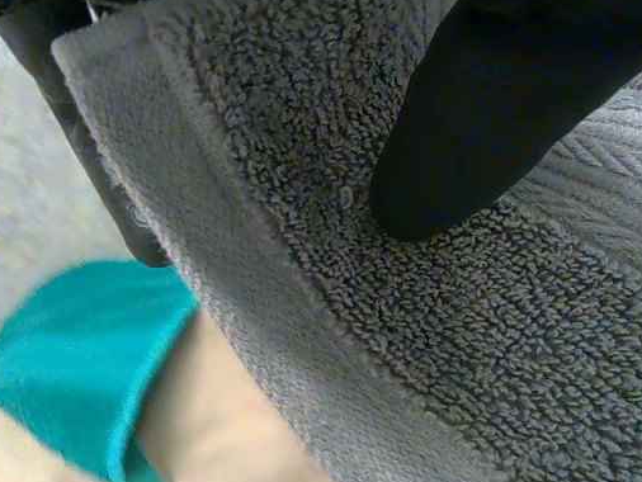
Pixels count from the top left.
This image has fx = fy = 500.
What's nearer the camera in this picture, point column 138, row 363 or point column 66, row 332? point column 138, row 363
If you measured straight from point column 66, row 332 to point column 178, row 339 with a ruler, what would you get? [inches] 3.1
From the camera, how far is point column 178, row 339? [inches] 9.5
